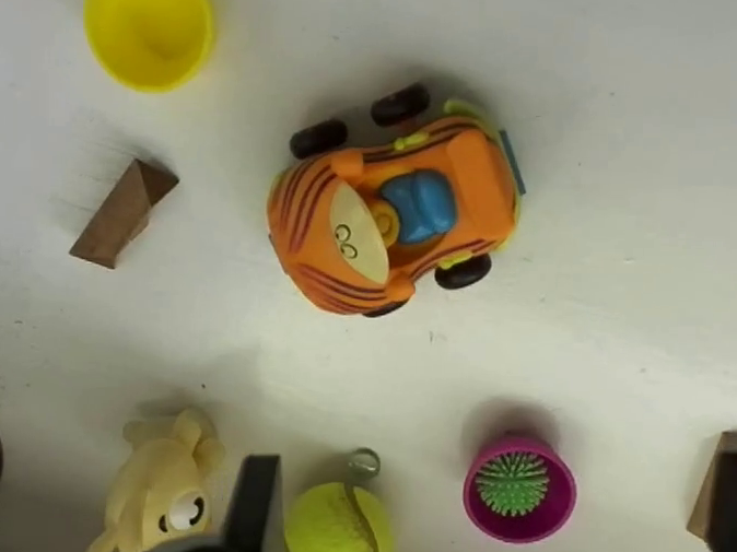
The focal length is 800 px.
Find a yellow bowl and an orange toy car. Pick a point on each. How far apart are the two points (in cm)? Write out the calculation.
Yellow bowl: pixel (150, 30), depth: about 38.5 cm
Orange toy car: pixel (399, 210), depth: about 36.1 cm
Difference across the image: about 15.0 cm
Depth difference = 38.5 - 36.1 = 2.4 cm
Distance = sqrt(difference across the image^2 + depth difference^2) = sqrt(15.0^2 + 2.4^2) = 15.2 cm
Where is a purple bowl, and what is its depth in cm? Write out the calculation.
Pixel: (554, 507)
Edges: (481, 448), (553, 534)
Size in the image = sqrt((553 - 481)^2 + (534 - 448)^2) = 112 px
Physical size: about 6.2 cm
Depth = focal length * physical size / size in the image = 800 * 6.2 / 112 = 44.3 cm
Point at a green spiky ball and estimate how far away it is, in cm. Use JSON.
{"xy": [513, 481], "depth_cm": 44.4}
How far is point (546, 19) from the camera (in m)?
0.368
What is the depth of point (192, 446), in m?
0.426
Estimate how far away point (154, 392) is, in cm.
46.9
